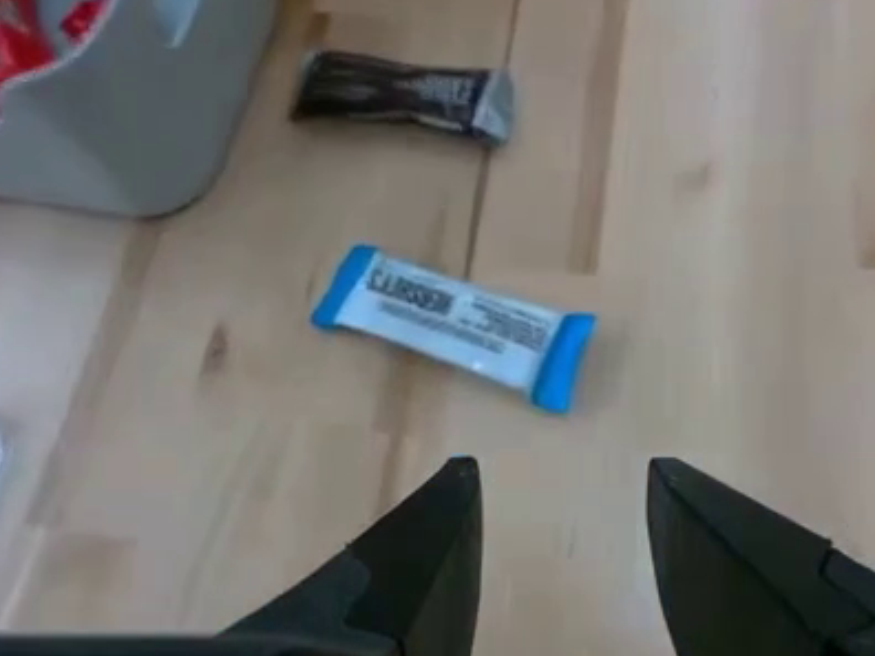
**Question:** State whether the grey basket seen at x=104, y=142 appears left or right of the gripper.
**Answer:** left

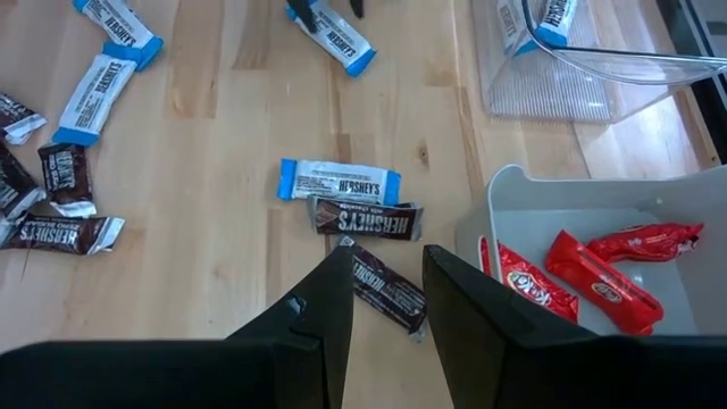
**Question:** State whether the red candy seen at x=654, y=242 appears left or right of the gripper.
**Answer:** right

